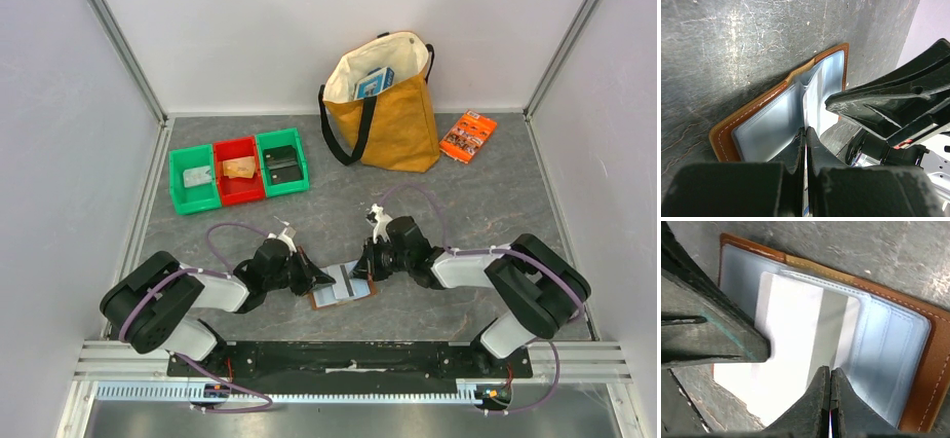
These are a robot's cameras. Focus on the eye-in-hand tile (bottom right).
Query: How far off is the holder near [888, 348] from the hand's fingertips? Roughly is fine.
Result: I estimate 3 centimetres.
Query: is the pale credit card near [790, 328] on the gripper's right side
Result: no
